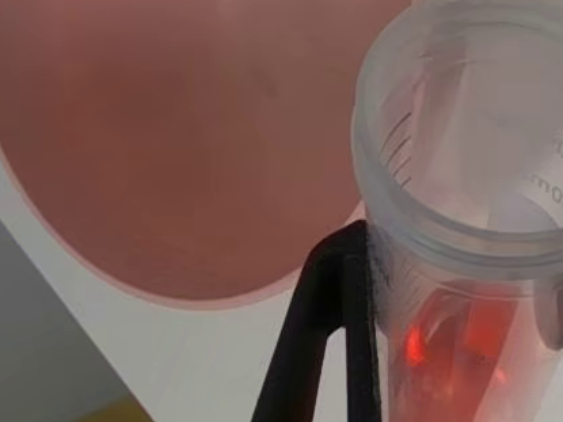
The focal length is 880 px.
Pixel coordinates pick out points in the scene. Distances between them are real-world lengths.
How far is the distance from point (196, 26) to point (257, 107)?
0.033m

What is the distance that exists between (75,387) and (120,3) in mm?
597

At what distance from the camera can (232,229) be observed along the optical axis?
0.880 ft

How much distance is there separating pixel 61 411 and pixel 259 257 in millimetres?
656

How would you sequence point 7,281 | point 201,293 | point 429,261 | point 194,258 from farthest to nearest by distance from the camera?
1. point 7,281
2. point 194,258
3. point 201,293
4. point 429,261

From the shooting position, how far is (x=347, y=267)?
117 mm

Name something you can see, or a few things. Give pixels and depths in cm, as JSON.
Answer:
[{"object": "red-tipped test tube", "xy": [479, 343], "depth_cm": 10.9}, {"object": "pink bowl", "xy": [168, 59], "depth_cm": 29.8}]

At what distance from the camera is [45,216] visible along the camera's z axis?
26.4cm

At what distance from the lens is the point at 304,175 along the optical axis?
0.282m

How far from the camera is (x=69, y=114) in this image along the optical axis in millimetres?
284

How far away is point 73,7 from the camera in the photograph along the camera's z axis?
0.286m

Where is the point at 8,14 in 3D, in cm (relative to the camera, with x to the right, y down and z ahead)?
(-7.8, -5.7, 27.6)

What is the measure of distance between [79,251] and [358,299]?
161 mm

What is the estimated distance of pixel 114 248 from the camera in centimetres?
26.1

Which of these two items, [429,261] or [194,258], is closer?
[429,261]

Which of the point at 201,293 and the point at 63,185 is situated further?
the point at 63,185

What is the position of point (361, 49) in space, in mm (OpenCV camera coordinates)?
(26, -49, 274)

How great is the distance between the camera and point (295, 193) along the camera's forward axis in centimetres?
27.7
